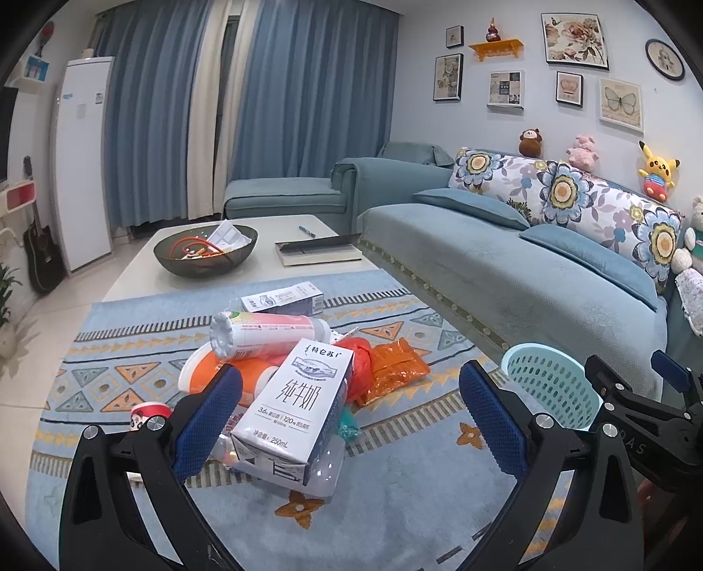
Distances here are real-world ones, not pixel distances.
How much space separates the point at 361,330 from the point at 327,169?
93.41 inches

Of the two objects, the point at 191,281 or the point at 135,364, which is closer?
the point at 135,364

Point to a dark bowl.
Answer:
(204, 255)

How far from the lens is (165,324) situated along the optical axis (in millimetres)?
393

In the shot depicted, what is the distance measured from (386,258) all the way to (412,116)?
1.78 meters

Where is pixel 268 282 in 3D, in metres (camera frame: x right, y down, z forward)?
(-0.179, -0.016, 0.562)

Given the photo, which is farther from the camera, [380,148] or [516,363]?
[380,148]

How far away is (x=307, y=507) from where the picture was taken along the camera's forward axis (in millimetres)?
183

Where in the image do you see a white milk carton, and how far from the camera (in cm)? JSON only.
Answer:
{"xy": [295, 409], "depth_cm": 17.5}

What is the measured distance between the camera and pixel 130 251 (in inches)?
69.97

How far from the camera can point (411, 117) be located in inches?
85.12

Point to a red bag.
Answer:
[358,365]

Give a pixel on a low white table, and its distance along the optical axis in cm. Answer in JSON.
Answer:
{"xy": [250, 263], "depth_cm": 64.9}

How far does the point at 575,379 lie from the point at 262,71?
281.8cm

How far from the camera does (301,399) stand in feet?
0.62

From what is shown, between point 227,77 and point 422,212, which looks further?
point 227,77

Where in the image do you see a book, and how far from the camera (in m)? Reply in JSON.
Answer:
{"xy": [317, 253], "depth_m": 0.704}

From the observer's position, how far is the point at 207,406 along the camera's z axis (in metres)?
0.08

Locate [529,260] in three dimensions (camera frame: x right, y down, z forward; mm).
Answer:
(599, -99, 765)

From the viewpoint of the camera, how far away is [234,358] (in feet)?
0.83

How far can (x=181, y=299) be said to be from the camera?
0.47 meters

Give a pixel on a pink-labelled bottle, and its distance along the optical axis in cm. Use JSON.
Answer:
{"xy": [268, 332], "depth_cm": 27.9}

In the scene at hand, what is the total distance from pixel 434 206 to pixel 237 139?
1.83 meters
